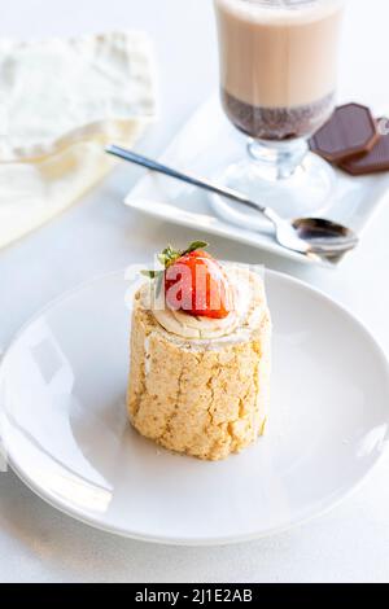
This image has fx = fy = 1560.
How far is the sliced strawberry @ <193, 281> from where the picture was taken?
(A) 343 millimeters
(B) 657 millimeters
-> B
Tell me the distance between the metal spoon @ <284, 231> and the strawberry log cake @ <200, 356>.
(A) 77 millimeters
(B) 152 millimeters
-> B
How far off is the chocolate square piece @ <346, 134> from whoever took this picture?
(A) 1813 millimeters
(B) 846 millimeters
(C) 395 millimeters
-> B
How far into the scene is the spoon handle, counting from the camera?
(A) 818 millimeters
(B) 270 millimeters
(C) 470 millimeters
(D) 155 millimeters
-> A
